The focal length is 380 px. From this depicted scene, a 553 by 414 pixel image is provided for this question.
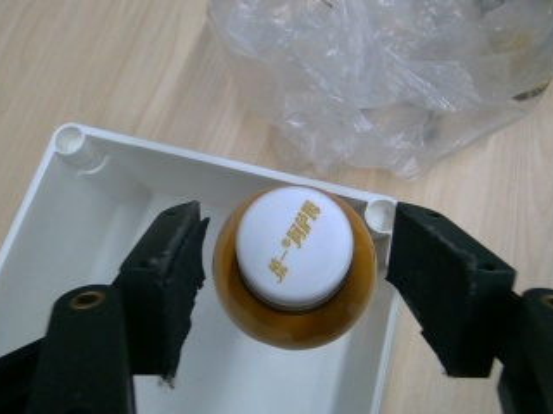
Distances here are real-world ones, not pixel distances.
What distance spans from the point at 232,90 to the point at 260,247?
0.24 meters

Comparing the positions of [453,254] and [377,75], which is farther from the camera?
[377,75]

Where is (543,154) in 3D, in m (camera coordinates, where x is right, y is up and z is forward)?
(0.190, 0.038, 0.272)

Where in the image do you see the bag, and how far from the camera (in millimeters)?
(406, 78), 230 millimeters

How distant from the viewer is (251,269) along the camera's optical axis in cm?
8.6

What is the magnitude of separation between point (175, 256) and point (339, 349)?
0.639 ft

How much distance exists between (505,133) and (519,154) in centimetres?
1.8

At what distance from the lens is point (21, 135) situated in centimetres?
29.7

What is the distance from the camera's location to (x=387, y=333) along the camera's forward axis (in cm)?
22.1

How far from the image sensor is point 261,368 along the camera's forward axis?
24.3 centimetres

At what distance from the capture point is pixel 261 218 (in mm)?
88

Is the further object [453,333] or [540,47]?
[540,47]

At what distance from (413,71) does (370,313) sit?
15.2 cm

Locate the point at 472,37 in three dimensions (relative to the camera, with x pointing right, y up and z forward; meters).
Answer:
(0.113, 0.098, 0.219)

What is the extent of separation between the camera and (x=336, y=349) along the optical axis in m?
0.24

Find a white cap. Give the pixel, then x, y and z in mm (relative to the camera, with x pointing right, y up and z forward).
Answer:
[292,242], at (4, -8, 86)

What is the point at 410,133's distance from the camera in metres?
0.23

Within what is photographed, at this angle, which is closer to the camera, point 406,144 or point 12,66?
point 406,144

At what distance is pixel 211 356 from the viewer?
0.25 meters
